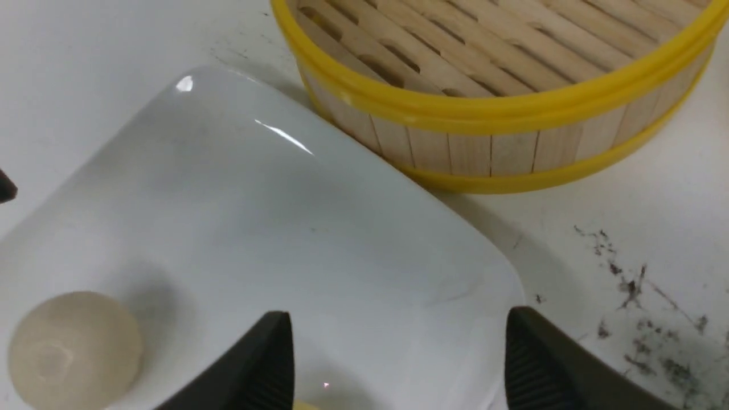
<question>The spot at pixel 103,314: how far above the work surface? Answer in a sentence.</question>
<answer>It's 29 mm up.</answer>
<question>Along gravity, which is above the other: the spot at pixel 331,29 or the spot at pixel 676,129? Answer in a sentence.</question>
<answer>It's the spot at pixel 331,29.</answer>
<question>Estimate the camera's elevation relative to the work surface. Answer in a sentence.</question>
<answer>It's 236 mm up.</answer>
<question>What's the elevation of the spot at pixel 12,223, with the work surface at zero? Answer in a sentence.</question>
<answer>Its height is 0 mm.</answer>
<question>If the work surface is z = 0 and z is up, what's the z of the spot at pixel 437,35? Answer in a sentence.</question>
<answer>It's 27 mm up.</answer>
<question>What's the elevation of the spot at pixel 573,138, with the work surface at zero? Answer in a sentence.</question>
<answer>It's 40 mm up.</answer>
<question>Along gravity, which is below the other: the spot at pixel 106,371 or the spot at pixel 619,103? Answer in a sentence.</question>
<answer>The spot at pixel 106,371 is lower.</answer>
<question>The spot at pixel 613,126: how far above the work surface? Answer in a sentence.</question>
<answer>Its height is 37 mm.</answer>
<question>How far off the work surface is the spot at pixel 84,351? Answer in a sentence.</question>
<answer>Its height is 31 mm.</answer>
